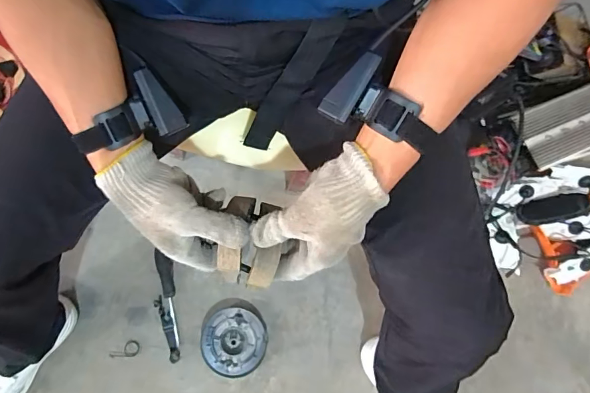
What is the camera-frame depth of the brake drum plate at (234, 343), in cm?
79.9
